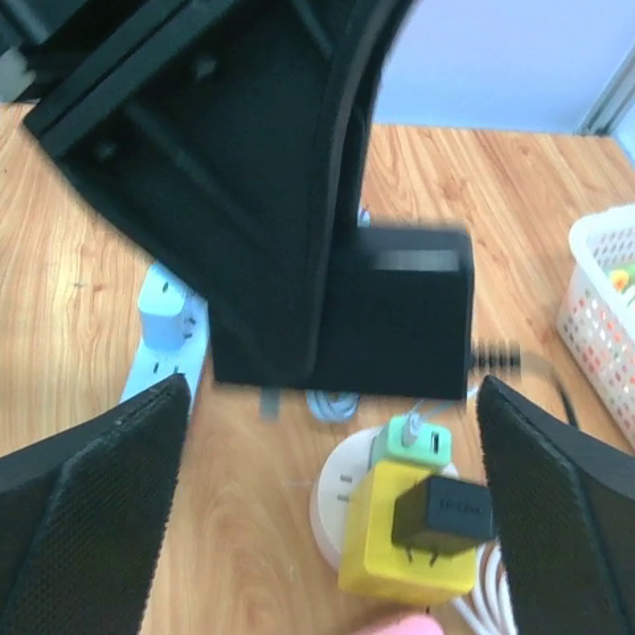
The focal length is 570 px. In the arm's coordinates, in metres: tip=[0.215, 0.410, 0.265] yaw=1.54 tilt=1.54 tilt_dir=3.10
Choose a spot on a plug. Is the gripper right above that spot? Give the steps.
Plug: at (412, 442)
Where the gripper would land: (233, 595)
Offset right in the picture ≈ 0.087 m
Offset up in the picture ≈ 0.072 m
Picture right, in the arm's axes = (cos(yaw), sin(yaw)) = (cos(1.54), sin(1.54)) = (0.031, 1.000)
Picture up, in the arm's axes = (-sin(yaw), cos(yaw)) = (-1.000, 0.031)
Move = offset right * picture right + offset up * picture up = 0.087 * (0.031, 1.000) + 0.072 * (-1.000, 0.031) = (-0.069, 0.089) m
Target = tip + move = (0.215, 0.410) + (-0.069, 0.089) = (0.146, 0.499) m
Length of the move = sqrt((-0.069)^2 + 0.089^2) = 0.113 m
Lined up (within 0.02 m)? 0.113 >= 0.02, so no
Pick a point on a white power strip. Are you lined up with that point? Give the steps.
White power strip: at (171, 353)
Where the gripper would land: (233, 595)
Offset right in the picture ≈ -0.063 m
Offset up in the picture ≈ 0.140 m
Picture right, in the arm's axes = (cos(yaw), sin(yaw)) = (cos(1.54), sin(1.54)) = (0.031, 1.000)
Picture up, in the arm's axes = (-sin(yaw), cos(yaw)) = (-1.000, 0.031)
Move = offset right * picture right + offset up * picture up = -0.063 * (0.031, 1.000) + 0.140 * (-1.000, 0.031) = (-0.142, -0.059) m
Target = tip + move = (0.215, 0.410) + (-0.142, -0.059) = (0.073, 0.351) m
Length of the move = sqrt((-0.142)^2 + (-0.059)^2) = 0.154 m
Lined up (within 0.02 m)? 0.154 >= 0.02, so no
